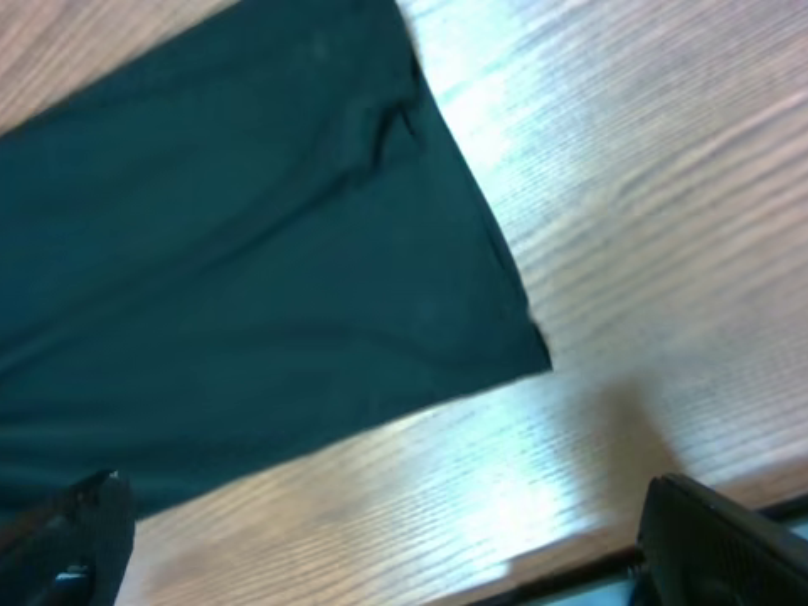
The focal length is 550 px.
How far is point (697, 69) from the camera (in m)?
0.277
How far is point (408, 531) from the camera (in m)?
0.362
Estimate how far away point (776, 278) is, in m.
0.287
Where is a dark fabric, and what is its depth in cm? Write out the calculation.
Location: (192, 280)
Endpoints: (77, 95), (219, 483)
Size in the image = √((219 − 77)² + (483 − 95)²) = 413 px
True size ≈ 27.9 cm
Distance = focal length × true size ÷ size in the image = 550 × 27.9 ÷ 413 = 37.2 cm
